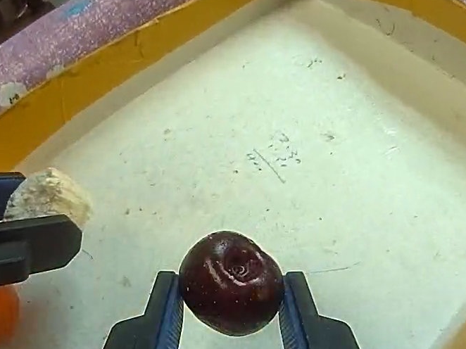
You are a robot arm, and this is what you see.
Input: What's the camera's distance to the dark red plum? Reply in plain English.
Output: About 0.109 meters from the camera.
Input: I need the width of the dark red plum. Reply in plain English.
Output: The dark red plum: about 0.029 meters.
